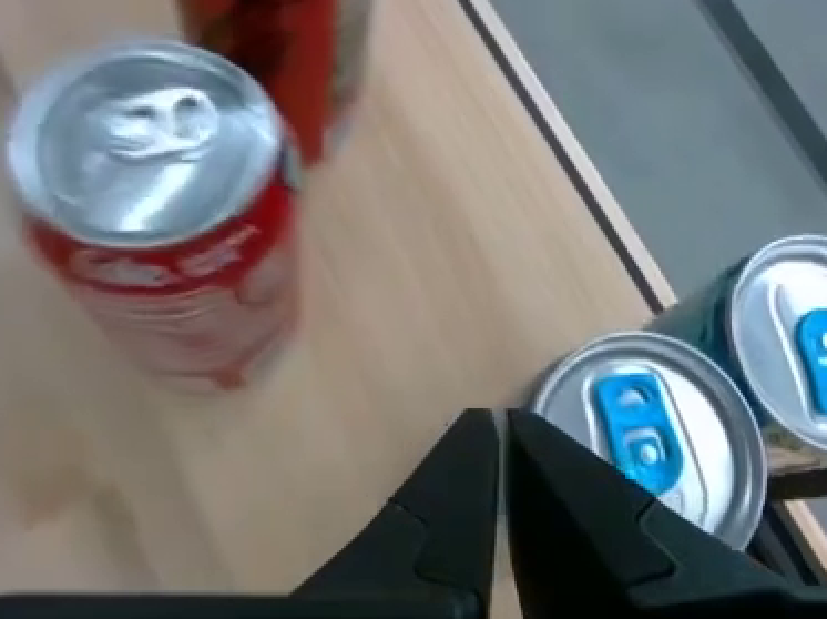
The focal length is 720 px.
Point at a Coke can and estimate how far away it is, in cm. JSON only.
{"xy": [149, 151], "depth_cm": 15.5}
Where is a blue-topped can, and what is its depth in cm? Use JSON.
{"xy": [805, 320], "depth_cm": 16.3}
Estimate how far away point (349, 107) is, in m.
0.282
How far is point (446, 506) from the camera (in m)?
0.073
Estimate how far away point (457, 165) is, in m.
0.315
